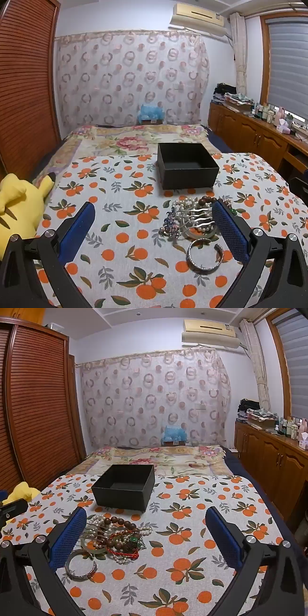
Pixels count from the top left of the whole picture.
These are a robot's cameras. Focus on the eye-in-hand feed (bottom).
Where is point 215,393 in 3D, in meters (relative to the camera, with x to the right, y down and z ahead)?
(0.914, -1.011, 1.844)

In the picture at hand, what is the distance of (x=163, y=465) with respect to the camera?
3.983 ft

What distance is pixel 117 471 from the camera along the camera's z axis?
42.5 centimetres

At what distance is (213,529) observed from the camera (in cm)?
8.9

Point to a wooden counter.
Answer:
[289,460]

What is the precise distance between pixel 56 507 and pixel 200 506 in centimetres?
37.9

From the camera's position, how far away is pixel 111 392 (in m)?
2.011

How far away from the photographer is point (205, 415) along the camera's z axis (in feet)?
6.568

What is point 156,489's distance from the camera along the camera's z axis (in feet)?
1.293

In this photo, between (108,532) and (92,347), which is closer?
(108,532)

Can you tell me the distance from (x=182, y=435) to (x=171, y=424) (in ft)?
0.772

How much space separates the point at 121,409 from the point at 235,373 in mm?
1906

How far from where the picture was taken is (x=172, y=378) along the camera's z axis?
1875 mm

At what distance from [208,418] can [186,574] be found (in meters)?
2.148

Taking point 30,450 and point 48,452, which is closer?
point 30,450

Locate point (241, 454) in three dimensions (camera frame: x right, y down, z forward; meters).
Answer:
(1.294, -0.122, 1.893)

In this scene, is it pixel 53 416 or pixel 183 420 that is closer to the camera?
pixel 53 416

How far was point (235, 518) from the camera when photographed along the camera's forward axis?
262 mm
